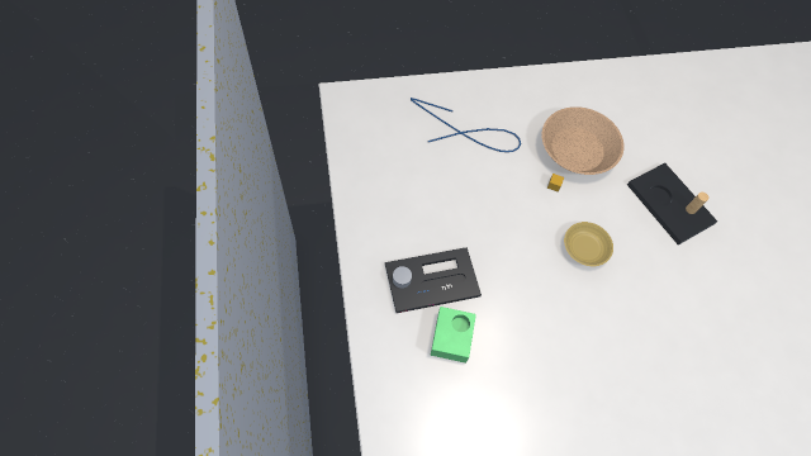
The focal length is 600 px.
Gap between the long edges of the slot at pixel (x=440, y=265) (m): 0.018
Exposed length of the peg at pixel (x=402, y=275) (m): 0.017
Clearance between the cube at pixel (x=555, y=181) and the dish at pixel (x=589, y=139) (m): 0.014
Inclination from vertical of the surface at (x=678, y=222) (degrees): 90
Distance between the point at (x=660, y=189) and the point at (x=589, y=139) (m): 0.154
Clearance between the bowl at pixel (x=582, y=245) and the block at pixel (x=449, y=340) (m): 0.196
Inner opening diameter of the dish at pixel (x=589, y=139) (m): 0.140
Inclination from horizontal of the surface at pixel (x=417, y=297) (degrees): 0
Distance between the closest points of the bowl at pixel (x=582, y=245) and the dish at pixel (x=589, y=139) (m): 0.087
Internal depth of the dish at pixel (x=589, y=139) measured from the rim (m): 0.029
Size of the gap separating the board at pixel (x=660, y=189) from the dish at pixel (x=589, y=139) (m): 0.039
